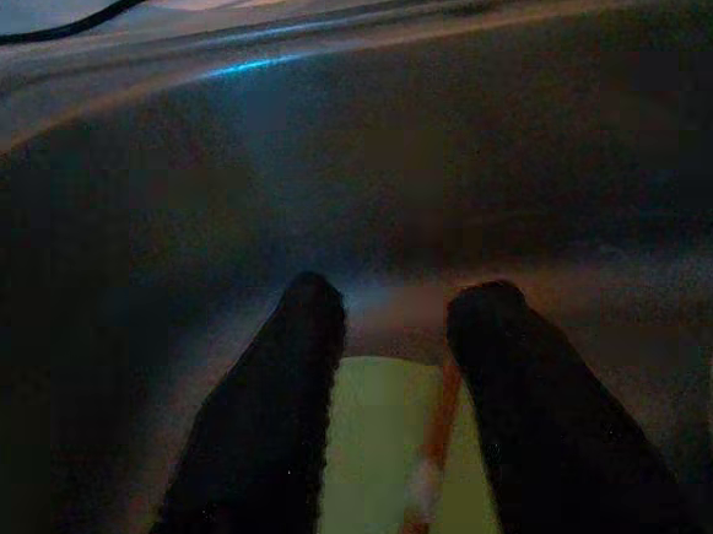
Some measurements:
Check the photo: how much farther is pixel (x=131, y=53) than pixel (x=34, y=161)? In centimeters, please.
3.4 cm.

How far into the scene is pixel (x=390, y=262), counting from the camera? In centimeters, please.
30.3 cm.

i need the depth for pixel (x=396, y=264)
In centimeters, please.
30.4 cm.

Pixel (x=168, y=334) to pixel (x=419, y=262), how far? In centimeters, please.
15.4 cm.

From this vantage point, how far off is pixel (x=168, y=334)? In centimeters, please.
28.4 cm.

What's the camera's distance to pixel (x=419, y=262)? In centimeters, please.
30.4 cm.

